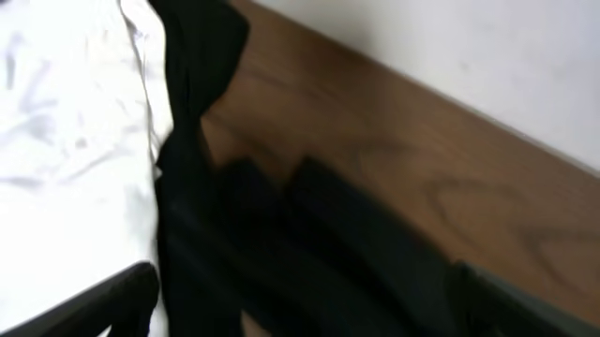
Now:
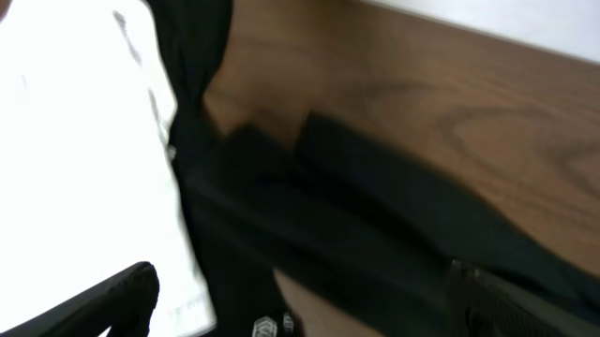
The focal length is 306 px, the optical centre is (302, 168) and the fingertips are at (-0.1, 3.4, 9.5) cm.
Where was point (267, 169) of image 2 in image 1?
[255, 208]
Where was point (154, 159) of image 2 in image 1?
[137, 176]
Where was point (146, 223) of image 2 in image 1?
[114, 243]
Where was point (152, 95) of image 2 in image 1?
[148, 109]
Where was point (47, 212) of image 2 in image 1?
out of view
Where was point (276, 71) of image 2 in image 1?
[279, 110]
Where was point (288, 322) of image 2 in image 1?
out of view
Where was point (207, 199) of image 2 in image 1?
[187, 229]
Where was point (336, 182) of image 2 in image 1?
[322, 231]
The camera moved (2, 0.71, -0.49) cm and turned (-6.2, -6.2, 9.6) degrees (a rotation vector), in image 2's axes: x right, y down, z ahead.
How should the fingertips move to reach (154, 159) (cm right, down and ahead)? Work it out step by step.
Same point in image 1: (137, 176)
Lens distortion: small
With the camera's turn undone = (137, 176) rotated by (6.2, 6.2, -9.6) degrees = (178, 167)
Shift in x = 178 - 154 = 24 px
Pixels from centre = 178 - 302 = -124 px
Depth = (focal length * move right - pixels from centre * move ahead) / shift = (306 * 2 - (-124) * (-0.49)) / 24 = (612 - 60.76) / 24 = 551.24 / 24 = 23.0 cm
Right of the camera: about -11.3 cm
Down from the camera: about -0.7 cm
Offset = (right, down, depth) - fingertips = (-11.3, -0.7, 23.0) - (-0.1, 3.4, 9.5) = (-11.2, -4.1, 13.5) cm
Between the fingers? no
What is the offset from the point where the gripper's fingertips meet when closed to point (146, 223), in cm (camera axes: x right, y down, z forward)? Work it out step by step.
Same point in image 1: (114, 243)
Lens distortion: small
With the camera's turn undone = (114, 243) rotated by (6.2, 6.2, -9.6) degrees = (172, 231)
Shift in x = 172 - 146 = 26 px
Pixels from centre = 172 - 302 = -130 px
Depth = (focal length * move right - pixels from centre * move ahead) / shift = (306 * 2 - (-130) * (-0.49)) / 26 = (612 - 63.7) / 26 = 548.3 / 26 = 21.1 cm
Right of the camera = (x - centre x) * depth / focal length = (146 - 302) * 21.1 / 306 = -10.8 cm
Down from the camera = (y - centre y) * depth / focal length = (223 - 168) * 21.1 / 306 = 3.8 cm
Offset = (right, down, depth) - fingertips = (-10.8, 3.8, 21.1) - (-0.1, 3.4, 9.5) = (-10.7, 0.4, 11.6) cm
Between the fingers? no
